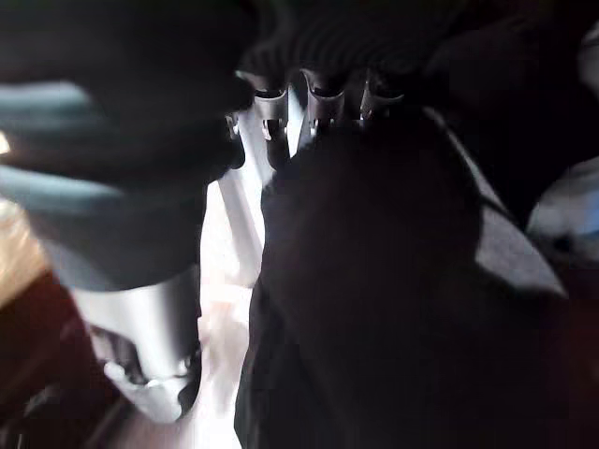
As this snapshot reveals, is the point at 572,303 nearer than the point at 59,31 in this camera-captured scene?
No

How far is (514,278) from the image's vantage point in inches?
3.38

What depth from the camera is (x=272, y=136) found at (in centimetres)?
13.6

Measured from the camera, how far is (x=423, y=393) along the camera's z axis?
0.067 m

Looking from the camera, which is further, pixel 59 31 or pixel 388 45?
pixel 388 45

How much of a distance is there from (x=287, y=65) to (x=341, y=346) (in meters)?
0.069

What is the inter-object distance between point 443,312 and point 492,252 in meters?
0.029

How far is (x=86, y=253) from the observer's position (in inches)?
2.38

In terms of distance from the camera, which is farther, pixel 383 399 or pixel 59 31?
pixel 383 399

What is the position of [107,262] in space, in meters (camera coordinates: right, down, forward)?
(-0.038, 0.005, 0.062)

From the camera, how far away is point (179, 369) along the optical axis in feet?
0.283

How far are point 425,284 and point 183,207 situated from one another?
2.70 inches

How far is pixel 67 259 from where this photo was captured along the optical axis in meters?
0.061

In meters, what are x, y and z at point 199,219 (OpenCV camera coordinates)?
(-0.020, -0.005, 0.069)

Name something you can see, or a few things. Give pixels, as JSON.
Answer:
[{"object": "dark cloth", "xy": [393, 281]}]

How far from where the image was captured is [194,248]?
0.237 feet

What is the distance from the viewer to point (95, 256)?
0.201 feet

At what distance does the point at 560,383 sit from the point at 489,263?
3.4 centimetres
